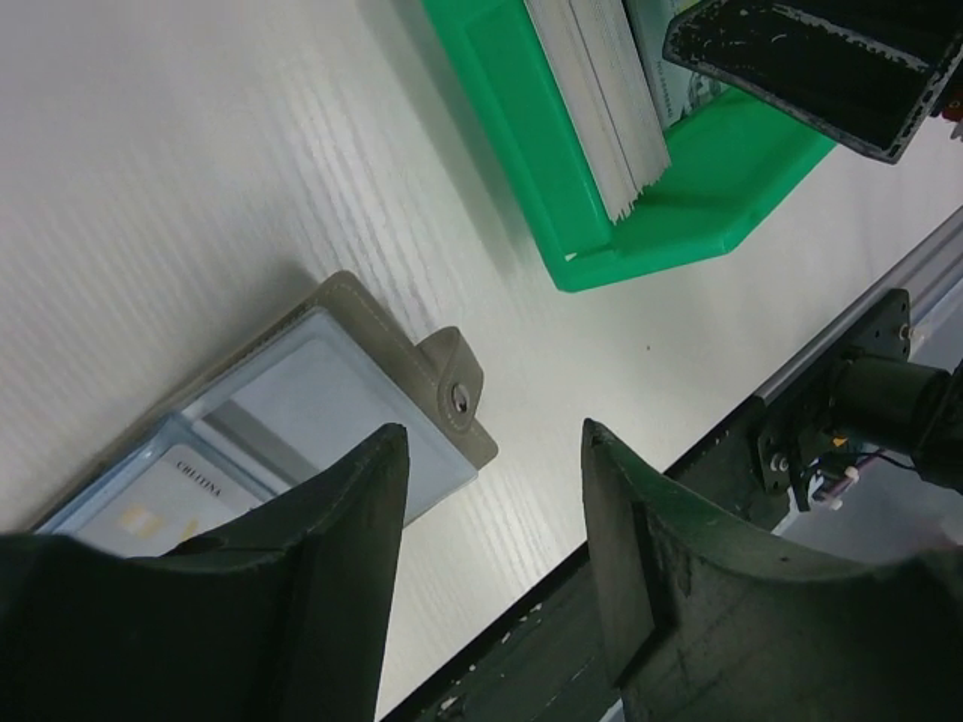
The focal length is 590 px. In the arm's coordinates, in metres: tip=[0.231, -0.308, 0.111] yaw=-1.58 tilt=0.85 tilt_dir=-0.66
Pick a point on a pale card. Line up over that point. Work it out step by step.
Pale card: at (157, 504)
Spot straight below the gripper: (385, 381)
Error right in the picture ≈ -0.074 m
Error up in the picture ≈ -0.034 m
Picture right, in the arm's axes = (cos(yaw), sin(yaw)) = (cos(-1.58), sin(-1.58)) = (-0.009, -1.000)
Picture up, in the arm's axes = (-sin(yaw), cos(yaw)) = (1.000, -0.009)
Move = error right * picture right + error up * picture up = -0.074 * (-0.009, -1.000) + (-0.034) * (1.000, -0.009) = (-0.033, 0.074) m
Goal = tip + move = (0.231, -0.308) + (-0.033, 0.074) = (0.198, -0.234) m
Length of the move = sqrt((-0.033)^2 + 0.074^2) = 0.081 m
Lined up to begin with (within 0.02 m)? 0.081 >= 0.02, so no
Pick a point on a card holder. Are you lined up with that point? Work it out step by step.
Card holder: at (307, 399)
Spot straight below the gripper: (385, 381)
Error right in the picture ≈ -0.025 m
Error up in the picture ≈ -0.004 m
Picture right, in the arm's axes = (cos(yaw), sin(yaw)) = (cos(-1.58), sin(-1.58)) = (-0.009, -1.000)
Picture up, in the arm's axes = (-sin(yaw), cos(yaw)) = (1.000, -0.009)
Move = error right * picture right + error up * picture up = -0.025 * (-0.009, -1.000) + (-0.004) * (1.000, -0.009) = (-0.004, 0.025) m
Goal = tip + move = (0.231, -0.308) + (-0.004, 0.025) = (0.227, -0.283) m
Length of the move = sqrt((-0.004)^2 + 0.025^2) = 0.025 m
Lined up (within 0.02 m)? 0.025 >= 0.02, so no
